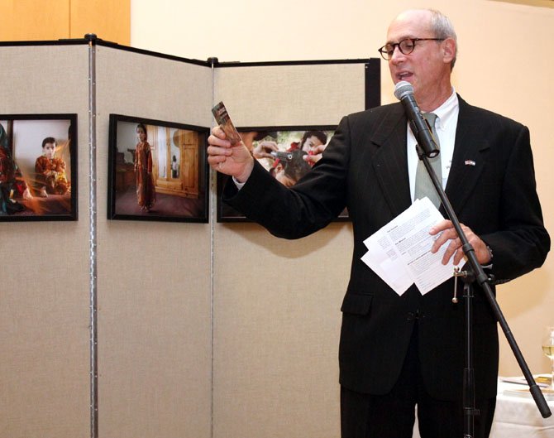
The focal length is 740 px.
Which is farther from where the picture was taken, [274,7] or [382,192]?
[274,7]

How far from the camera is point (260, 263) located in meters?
3.68

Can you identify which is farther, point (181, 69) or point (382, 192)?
point (181, 69)

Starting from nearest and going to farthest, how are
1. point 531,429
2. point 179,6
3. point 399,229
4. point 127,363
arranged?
point 399,229 < point 531,429 < point 127,363 < point 179,6

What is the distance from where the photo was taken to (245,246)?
3684mm

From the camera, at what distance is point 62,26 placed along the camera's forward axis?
4465 mm

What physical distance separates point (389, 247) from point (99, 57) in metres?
1.86

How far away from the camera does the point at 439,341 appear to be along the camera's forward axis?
6.48 feet

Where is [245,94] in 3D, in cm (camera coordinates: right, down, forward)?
(-15, -62, 370)

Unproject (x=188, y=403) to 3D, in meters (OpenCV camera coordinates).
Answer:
(-0.42, 0.89, 3.59)

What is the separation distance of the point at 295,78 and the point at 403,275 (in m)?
1.89

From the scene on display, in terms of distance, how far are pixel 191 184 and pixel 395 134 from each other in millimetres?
1595

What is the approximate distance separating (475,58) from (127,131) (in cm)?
301

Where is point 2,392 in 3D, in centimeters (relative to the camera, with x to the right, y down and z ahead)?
(-120, 76, 327)

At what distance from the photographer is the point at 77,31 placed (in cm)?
450

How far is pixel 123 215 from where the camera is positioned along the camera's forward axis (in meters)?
3.33

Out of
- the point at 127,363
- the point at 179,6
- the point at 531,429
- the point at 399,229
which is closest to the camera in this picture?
the point at 399,229

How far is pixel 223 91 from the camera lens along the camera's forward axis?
371 centimetres

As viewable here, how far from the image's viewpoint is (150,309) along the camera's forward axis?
3473 mm

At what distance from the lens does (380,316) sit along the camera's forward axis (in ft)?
6.60

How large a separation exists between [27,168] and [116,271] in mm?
599

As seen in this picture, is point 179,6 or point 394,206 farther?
point 179,6

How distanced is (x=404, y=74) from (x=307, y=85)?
142cm
